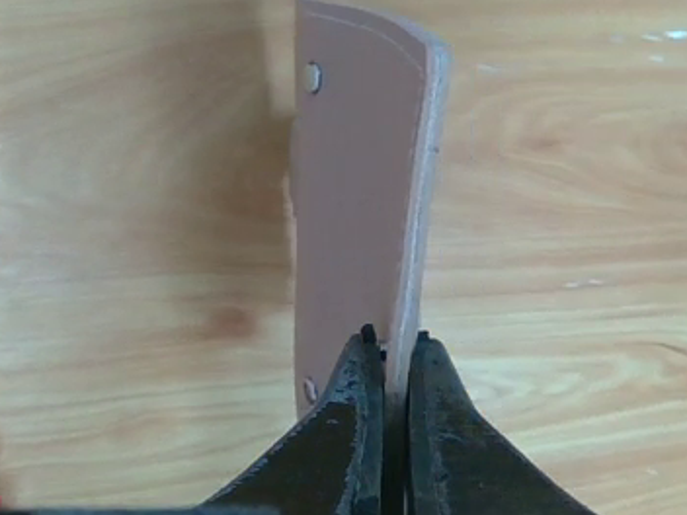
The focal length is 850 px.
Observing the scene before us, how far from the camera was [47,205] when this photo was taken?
0.270 metres

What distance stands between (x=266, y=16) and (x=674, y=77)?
0.513 ft

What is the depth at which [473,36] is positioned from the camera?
0.967ft

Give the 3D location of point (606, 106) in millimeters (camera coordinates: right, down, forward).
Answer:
(98, -57, 310)

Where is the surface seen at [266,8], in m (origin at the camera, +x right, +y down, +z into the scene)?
(-0.025, -0.081, 0.278)

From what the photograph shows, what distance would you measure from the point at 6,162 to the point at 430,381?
19.4 cm

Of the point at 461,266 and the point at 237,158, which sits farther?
the point at 461,266

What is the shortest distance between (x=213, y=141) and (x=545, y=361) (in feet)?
0.479

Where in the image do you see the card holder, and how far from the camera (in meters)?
[356,201], 0.145 meters

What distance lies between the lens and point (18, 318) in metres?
0.271

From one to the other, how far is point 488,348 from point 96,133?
0.154 meters

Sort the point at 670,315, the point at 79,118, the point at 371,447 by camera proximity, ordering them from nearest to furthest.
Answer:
the point at 371,447 → the point at 79,118 → the point at 670,315

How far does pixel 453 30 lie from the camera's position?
0.293 m

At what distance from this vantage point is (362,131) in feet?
0.471

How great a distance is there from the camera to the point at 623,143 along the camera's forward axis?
313mm

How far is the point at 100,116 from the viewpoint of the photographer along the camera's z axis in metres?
0.270

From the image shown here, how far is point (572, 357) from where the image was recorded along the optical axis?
318 millimetres

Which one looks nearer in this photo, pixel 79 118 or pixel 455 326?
pixel 79 118
